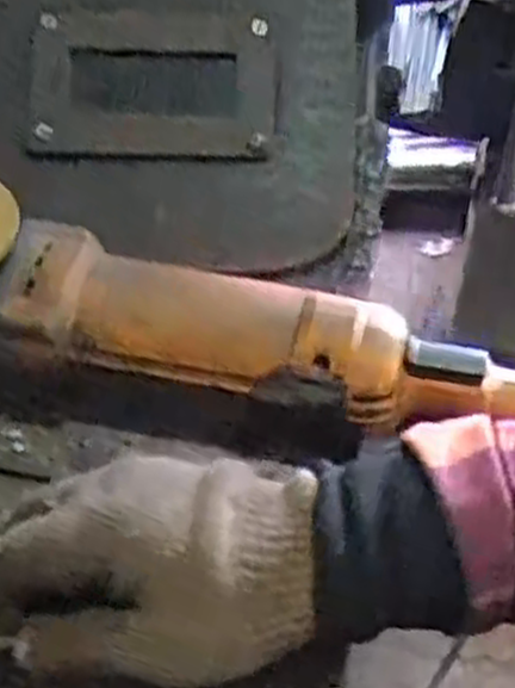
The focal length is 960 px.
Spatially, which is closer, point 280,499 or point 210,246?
point 280,499

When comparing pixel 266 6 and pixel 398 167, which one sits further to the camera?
pixel 398 167

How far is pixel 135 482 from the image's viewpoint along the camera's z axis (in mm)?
357

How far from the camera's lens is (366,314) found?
42.8 centimetres

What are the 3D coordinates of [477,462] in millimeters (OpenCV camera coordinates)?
(80, 43, 347)

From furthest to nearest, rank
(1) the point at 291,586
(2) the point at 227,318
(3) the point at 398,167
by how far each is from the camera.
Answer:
1. (3) the point at 398,167
2. (2) the point at 227,318
3. (1) the point at 291,586

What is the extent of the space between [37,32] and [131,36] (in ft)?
0.168

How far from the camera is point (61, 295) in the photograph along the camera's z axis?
43.2cm

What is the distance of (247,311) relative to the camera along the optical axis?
0.437 m

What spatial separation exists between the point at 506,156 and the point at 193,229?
1140mm

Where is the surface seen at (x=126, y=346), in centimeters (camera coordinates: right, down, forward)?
(-5.8, 0.1, 42.8)

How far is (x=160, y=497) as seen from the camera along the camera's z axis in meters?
0.353

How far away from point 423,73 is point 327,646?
1.167 metres

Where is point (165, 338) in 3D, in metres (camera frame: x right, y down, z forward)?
(-0.041, -0.002, 0.427)

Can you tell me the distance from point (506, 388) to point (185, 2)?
275mm

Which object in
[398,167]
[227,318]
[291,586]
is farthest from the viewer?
[398,167]

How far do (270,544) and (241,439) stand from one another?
0.120m

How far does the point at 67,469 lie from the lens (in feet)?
1.502

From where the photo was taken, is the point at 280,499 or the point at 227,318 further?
the point at 227,318

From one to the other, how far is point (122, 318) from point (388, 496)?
0.504 ft

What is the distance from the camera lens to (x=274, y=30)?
531mm

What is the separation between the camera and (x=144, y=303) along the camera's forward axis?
436 millimetres

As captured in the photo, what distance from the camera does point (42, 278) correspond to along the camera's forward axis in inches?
17.09
